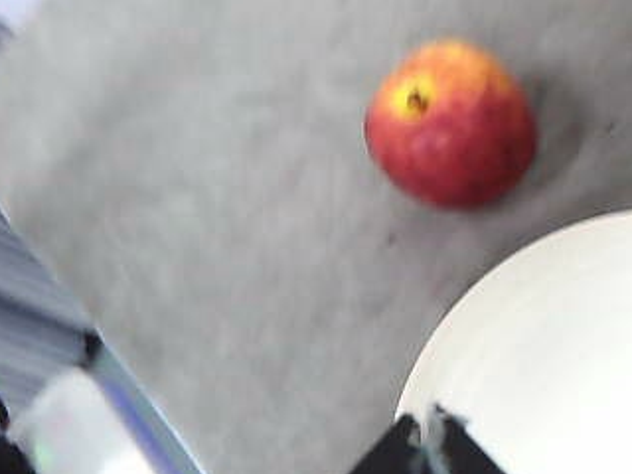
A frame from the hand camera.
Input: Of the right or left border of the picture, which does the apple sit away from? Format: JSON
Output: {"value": "left"}
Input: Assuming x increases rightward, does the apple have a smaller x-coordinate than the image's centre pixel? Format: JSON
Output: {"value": "no"}
